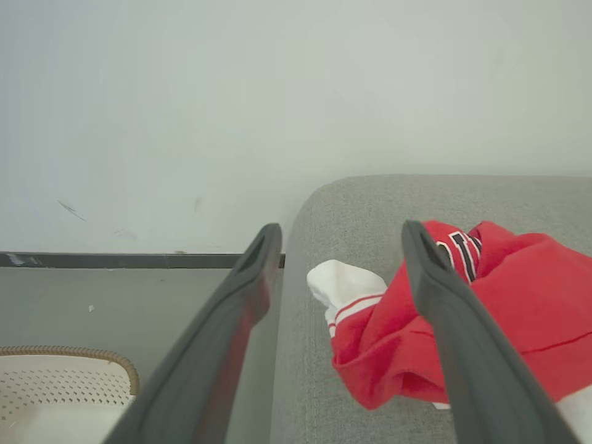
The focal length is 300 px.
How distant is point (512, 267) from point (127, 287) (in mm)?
727

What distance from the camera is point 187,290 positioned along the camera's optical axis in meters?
0.675

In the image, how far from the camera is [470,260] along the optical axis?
0.176 m

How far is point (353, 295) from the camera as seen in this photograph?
196mm

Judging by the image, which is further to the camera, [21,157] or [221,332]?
[21,157]

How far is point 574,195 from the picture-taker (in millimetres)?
318

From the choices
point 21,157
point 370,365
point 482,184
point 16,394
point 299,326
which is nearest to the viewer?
point 370,365

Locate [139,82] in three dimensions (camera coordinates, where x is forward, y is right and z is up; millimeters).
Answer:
(455, -225, 202)

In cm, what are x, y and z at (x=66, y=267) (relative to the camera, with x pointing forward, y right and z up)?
(73.2, -52.1, -10.4)

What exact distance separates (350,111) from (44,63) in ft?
1.462

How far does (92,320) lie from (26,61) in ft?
1.504

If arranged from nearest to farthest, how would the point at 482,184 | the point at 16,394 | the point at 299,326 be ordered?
1. the point at 299,326
2. the point at 482,184
3. the point at 16,394

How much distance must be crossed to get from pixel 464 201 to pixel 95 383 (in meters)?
0.549

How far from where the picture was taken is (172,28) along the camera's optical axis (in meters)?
0.406

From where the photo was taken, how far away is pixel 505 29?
1.181 ft

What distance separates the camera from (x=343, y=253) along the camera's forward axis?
292 millimetres

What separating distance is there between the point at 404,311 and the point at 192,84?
0.438 meters

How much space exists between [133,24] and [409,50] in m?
0.366

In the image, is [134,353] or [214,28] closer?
[214,28]

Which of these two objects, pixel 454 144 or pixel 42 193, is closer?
pixel 454 144

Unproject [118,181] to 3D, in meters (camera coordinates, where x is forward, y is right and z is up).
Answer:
(0.575, -0.318, 0.073)

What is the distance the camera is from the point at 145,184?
1.886 ft

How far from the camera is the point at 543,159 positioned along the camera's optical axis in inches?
18.76
